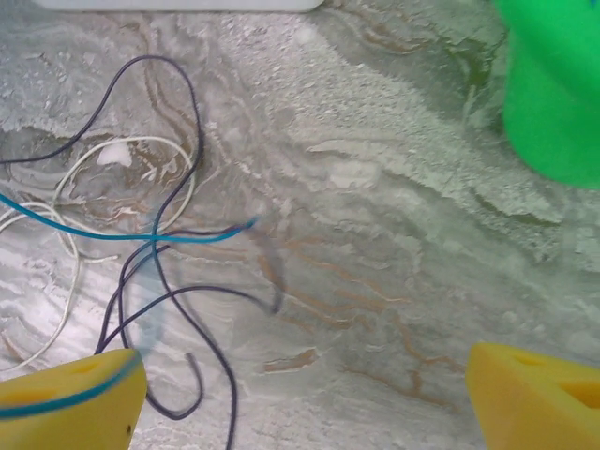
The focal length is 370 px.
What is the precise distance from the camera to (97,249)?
0.617 feet

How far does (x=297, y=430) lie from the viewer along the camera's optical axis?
0.15 meters

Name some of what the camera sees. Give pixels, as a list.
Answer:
- dark purple cable [199, 124]

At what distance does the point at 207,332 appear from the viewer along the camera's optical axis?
0.17 metres

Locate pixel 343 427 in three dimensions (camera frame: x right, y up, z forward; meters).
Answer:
(0.017, -0.082, 0.148)

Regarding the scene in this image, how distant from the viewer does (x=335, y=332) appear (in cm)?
16.0

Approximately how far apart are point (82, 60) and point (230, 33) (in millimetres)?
96

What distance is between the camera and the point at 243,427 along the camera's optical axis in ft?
0.50

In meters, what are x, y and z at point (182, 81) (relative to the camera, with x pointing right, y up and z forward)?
(-0.069, 0.084, 0.213)

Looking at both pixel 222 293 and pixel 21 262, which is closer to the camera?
pixel 222 293

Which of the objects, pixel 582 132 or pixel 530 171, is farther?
pixel 530 171

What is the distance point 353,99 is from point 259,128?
52mm

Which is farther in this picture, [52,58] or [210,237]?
[52,58]

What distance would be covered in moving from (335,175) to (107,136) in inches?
5.26

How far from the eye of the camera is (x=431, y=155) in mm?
177

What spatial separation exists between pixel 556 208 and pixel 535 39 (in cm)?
10.4

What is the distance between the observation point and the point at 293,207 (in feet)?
0.59

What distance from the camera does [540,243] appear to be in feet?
0.52
